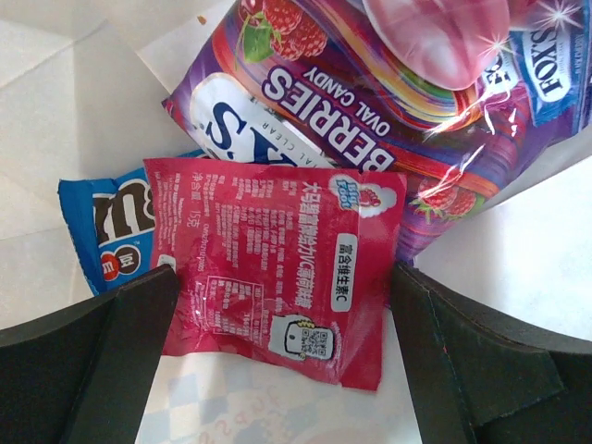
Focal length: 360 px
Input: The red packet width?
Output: 9.3 cm
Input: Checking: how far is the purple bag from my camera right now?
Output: 11.7 cm
